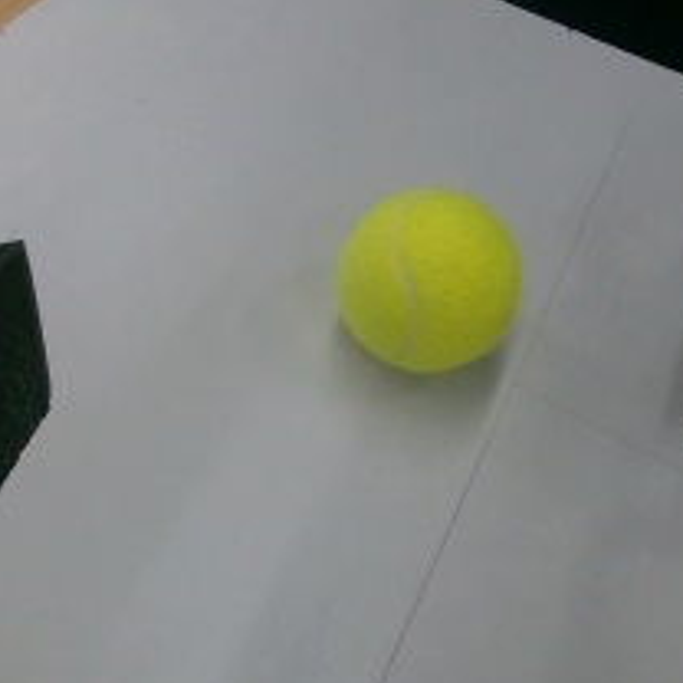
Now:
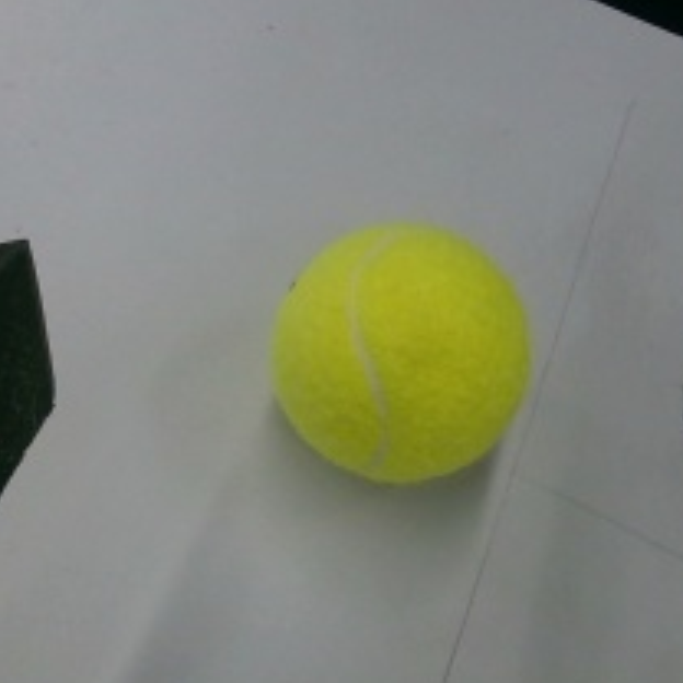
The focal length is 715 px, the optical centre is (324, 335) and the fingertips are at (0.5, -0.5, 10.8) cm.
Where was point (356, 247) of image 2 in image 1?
[397, 199]
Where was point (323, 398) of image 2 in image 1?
[371, 299]
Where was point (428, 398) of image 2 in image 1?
[444, 296]
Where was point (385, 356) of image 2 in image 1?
[414, 266]
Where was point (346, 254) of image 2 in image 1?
[390, 204]
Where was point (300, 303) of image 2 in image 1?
[357, 237]
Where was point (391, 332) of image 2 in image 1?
[419, 250]
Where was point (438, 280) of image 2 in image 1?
[453, 219]
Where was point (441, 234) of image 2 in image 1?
[457, 193]
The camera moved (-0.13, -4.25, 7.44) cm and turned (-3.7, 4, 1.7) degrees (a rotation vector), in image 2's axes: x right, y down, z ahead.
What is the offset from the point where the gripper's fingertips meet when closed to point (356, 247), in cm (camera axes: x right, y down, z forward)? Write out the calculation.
In image 1: (397, 199)
Lens distortion: small
Without the rotation = (397, 199) rotated by (3.7, -4, -1.7) degrees = (343, 150)
Parallax in y = 150 - 247 = -97 px
Pixels from centre = 150 - 335 = -185 px
Depth = (focal length * move down - pixels from centre * move ahead) / parallax = (715 * (-4.25) - (-185) * 7.44) / (-97) = (-3038.75 - (-1376.4)) / (-97) = -1662.35 / (-97) = 17.1 cm
Right of the camera = (x - centre x) * depth / focal length = (356 - 324) * 17.1 / 715 = 0.8 cm
Down from the camera = (y - centre y) * depth / focal length = (247 - 335) * 17.1 / 715 = -2.1 cm
Offset = (right, down, depth) - fingertips = (0.8, -2.1, 17.1) - (0.5, -0.5, 10.8) = (0.3, -1.6, 6.3) cm
Between the fingers? no
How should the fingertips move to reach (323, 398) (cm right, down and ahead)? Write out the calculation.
In image 1: (371, 299)
Lens distortion: small
Without the rotation = (371, 299) rotated by (3.7, -4, -1.7) degrees = (319, 252)
Parallax in y = 252 - 398 = -146 px
Pixels from centre = 252 - 335 = -83 px
Depth = (focal length * move down - pixels from centre * move ahead) / parallax = (715 * (-4.25) - (-83) * 7.44) / (-146) = (-3038.75 - (-617.52)) / (-146) = -2421.23 / (-146) = 16.6 cm
Right of the camera = (x - centre x) * depth / focal length = (323 - 324) * 16.6 / 715 = 0.0 cm
Down from the camera = (y - centre y) * depth / focal length = (398 - 335) * 16.6 / 715 = 1.5 cm
Offset = (right, down, depth) - fingertips = (0.0, 1.5, 16.6) - (0.5, -0.5, 10.8) = (-0.5, 2.0, 5.8) cm
Between the fingers? no
